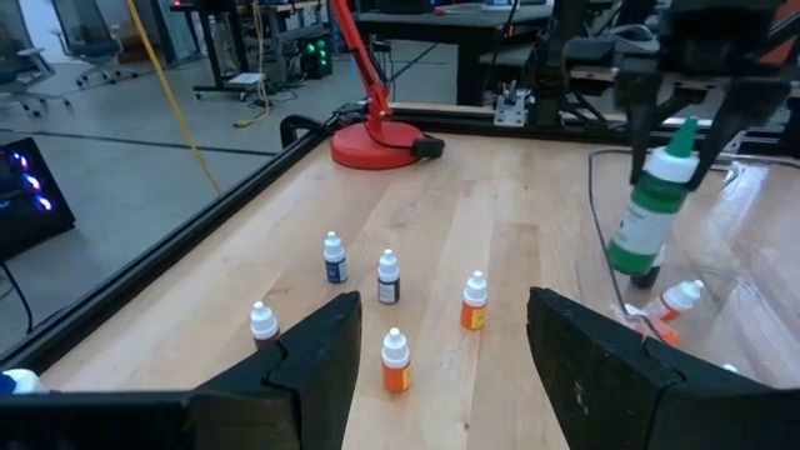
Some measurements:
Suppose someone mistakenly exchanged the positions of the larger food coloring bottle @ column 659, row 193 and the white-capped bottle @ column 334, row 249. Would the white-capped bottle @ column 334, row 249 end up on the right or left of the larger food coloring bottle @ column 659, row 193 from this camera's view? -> right
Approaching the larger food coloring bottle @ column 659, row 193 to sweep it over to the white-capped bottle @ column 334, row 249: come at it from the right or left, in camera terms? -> right
